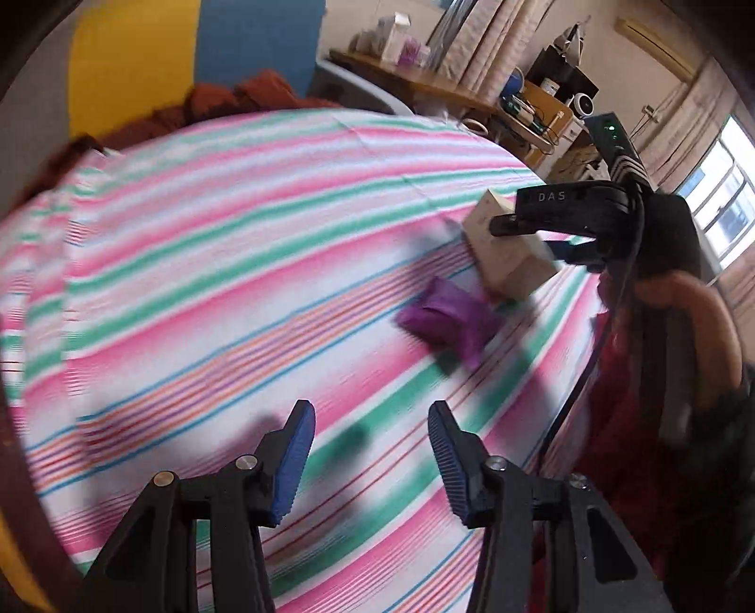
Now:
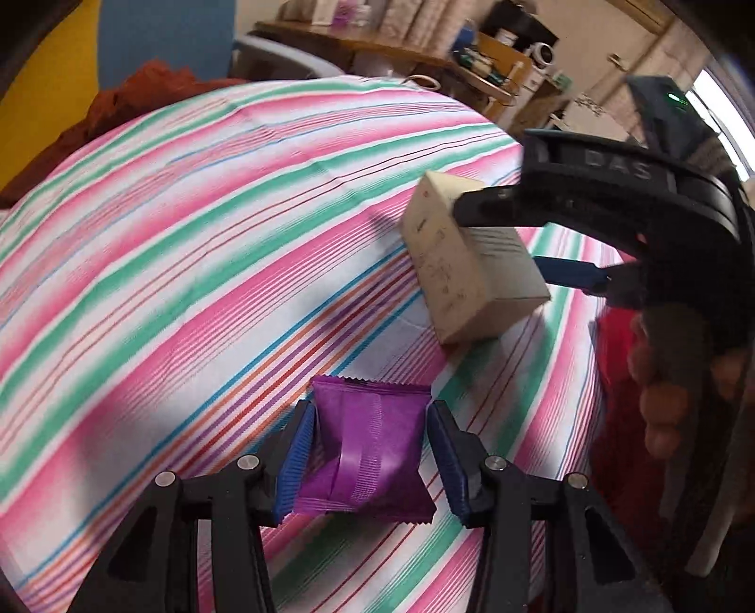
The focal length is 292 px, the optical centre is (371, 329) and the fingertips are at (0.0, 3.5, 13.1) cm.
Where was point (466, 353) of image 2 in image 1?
[503, 300]
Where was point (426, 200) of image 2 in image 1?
[487, 205]
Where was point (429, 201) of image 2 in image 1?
[489, 206]
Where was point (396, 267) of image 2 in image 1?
[459, 248]
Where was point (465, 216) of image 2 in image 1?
[495, 229]
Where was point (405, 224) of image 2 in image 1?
[468, 221]
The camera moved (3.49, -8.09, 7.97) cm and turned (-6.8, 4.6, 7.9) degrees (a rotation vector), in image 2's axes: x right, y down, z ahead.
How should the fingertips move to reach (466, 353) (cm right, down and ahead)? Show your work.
Match in image 1: (503, 300)
Lens distortion: small
Corrected for the turn = (503, 300) rotated by (6.8, -4.6, -7.9) degrees = (471, 250)
Parallax in y = 250 - 353 = -103 px
Pixels from centre = 250 - 329 = -79 px
Depth = (focal length × move down - pixels from centre × move ahead) / parallax = (292 × (-8.09) - (-79) × 7.97) / (-103) = (-2362.28 - (-629.63)) / (-103) = -1732.65 / (-103) = 16.8 cm
Right of the camera ≈ 5.7 cm
Down from the camera ≈ 1.4 cm
Offset = (right, down, depth) - fingertips = (5.7, 1.4, 16.8) - (0.0, 3.5, 13.1) = (5.7, -2.1, 3.7) cm
Would closing now pinch that exact spot? no
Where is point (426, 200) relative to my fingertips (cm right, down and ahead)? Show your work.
Match in image 1: (487, 205)
Lens distortion: too large to triangulate
Depth by eye ≈ 16.1 cm
Right of the camera ≈ 3.3 cm
Down from the camera ≈ -7.8 cm
Offset = (right, down, depth) - fingertips = (3.3, -7.8, 16.1) - (0.0, 3.5, 13.1) = (3.3, -11.3, 3.0) cm
Would closing now pinch that exact spot? no
